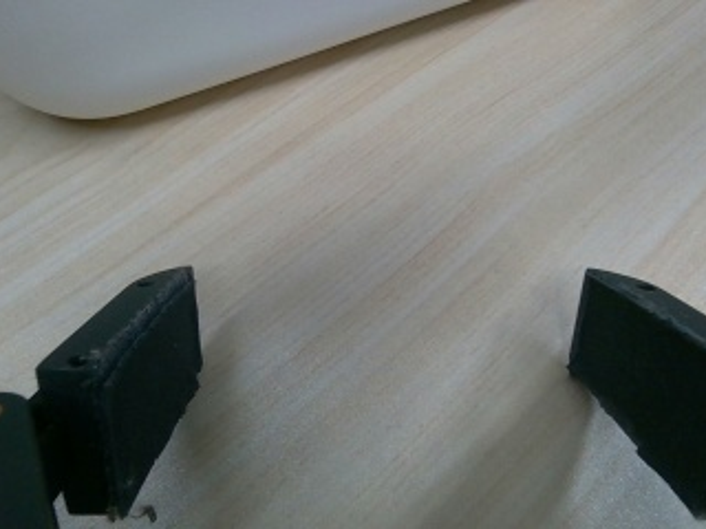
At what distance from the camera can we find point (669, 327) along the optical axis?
0.071m

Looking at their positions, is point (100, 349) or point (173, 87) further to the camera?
point (173, 87)

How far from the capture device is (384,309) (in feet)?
0.428

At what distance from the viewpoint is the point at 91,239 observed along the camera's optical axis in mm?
139

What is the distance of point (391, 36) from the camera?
18.3 centimetres

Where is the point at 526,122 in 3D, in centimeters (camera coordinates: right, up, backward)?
(5.9, 4.8, -16.3)

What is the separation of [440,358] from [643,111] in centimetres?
11.7

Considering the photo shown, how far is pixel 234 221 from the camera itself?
0.143 m

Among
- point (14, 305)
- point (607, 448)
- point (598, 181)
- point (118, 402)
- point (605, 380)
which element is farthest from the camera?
point (598, 181)

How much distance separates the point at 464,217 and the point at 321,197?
1.73 inches

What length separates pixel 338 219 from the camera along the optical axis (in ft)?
0.473

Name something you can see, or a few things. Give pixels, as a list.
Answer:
- bin (162, 51)

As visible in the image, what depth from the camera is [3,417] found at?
5.6cm

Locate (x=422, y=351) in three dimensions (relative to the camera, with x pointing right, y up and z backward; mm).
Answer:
(18, -23, -125)

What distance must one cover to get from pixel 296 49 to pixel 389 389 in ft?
0.385

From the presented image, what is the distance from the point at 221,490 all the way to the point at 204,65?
0.415 feet

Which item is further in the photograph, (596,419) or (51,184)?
(51,184)

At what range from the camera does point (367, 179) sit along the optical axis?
0.495ft
